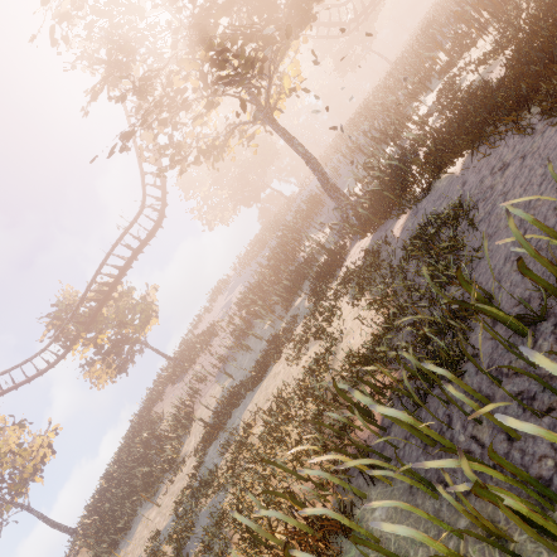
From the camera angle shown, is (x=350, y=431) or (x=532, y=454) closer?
(x=532, y=454)

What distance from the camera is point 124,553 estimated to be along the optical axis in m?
18.0

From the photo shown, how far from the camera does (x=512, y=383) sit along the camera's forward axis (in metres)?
3.83

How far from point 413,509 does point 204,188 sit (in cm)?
5961

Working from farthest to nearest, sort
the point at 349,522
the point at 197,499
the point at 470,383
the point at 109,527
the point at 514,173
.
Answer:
1. the point at 109,527
2. the point at 197,499
3. the point at 514,173
4. the point at 470,383
5. the point at 349,522

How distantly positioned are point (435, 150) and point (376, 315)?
5.93 metres

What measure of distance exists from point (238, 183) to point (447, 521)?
50.2m

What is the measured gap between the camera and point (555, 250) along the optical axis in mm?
4581

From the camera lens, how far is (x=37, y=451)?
29125 millimetres

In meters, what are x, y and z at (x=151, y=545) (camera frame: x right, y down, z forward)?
(-4.91, 10.39, 14.80)

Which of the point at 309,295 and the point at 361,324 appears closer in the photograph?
the point at 361,324

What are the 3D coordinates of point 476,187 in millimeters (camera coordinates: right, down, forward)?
(3926, -1756, 8091)

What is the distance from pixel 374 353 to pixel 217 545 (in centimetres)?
604

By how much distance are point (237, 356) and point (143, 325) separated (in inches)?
524

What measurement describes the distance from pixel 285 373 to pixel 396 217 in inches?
237

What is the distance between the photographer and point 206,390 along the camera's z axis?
24.3m

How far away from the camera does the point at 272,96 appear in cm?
2100

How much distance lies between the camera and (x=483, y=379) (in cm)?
425

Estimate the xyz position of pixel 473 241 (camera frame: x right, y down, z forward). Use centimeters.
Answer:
(323, -58, 670)

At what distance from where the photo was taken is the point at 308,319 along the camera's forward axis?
14.3m

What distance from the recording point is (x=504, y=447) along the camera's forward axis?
340 centimetres

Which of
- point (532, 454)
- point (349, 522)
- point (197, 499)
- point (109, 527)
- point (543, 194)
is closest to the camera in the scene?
point (532, 454)

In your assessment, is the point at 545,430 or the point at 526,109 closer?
the point at 545,430
